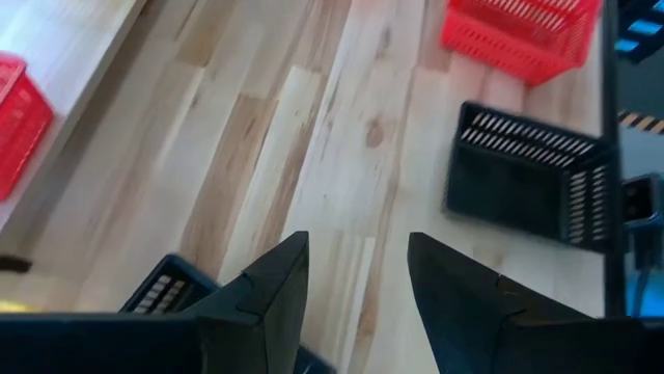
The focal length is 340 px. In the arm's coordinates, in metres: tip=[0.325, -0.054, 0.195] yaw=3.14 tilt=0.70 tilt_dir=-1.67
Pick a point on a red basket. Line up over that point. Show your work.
Red basket: pixel (492, 36)
Where the gripper would land: (329, 289)
Error right in the image ≈ 0.170 m
Error up in the image ≈ 0.252 m
Image right, in the arm's axes = (cos(yaw), sin(yaw)) = (cos(3.14), sin(3.14)) = (-1.000, 0.002)
Image up, in the arm's axes = (-sin(yaw), cos(yaw)) = (-0.002, -1.000)
Move = error right × image right + error up × image up = 0.170 × (-1.000, 0.002) + 0.252 × (-0.002, -1.000) = (-0.171, -0.252) m
New position = tip + move = (0.325, -0.054) + (-0.171, -0.252) = (0.154, -0.306) m
Length of the move = √((-0.171)² + (-0.252)²) = 0.305 m
Lined up before moving (within 0.02 m)? 0.305 ≥ 0.02, so no
